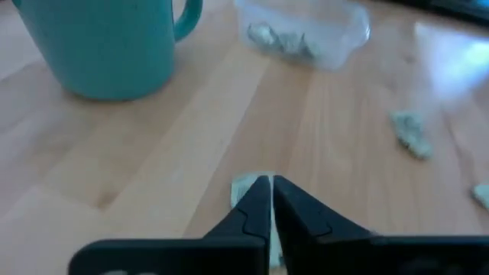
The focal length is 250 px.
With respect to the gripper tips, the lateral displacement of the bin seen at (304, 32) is 2.0 inches right.
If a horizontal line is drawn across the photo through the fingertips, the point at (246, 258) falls below it.
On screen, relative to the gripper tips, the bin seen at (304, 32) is higher.
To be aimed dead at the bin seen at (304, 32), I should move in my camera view up.
